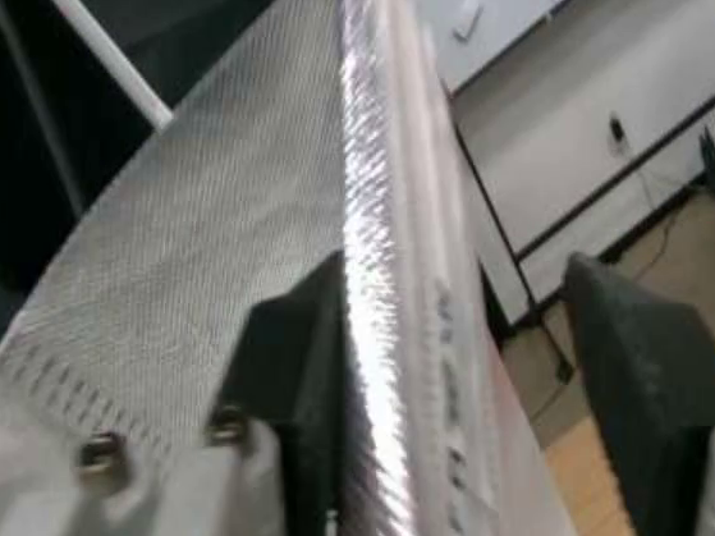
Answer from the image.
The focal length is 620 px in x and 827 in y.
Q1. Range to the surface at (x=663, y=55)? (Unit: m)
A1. 2.59

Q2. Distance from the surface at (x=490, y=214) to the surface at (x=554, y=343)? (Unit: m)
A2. 0.51

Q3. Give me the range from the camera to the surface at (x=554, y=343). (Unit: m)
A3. 2.51

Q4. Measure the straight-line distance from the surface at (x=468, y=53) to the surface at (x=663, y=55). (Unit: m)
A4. 0.96

